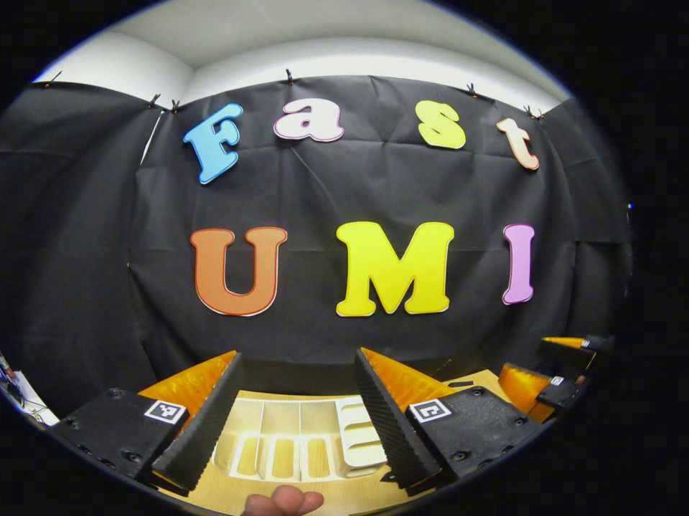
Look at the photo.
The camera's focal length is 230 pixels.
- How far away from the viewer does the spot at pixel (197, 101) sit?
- 54.4 cm
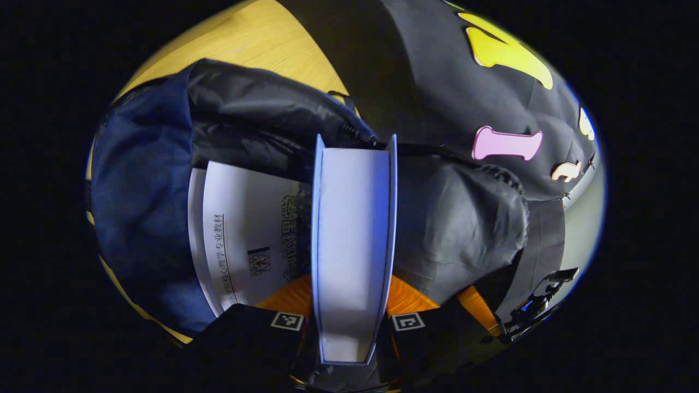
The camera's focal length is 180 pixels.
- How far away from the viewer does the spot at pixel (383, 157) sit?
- 9.0 cm
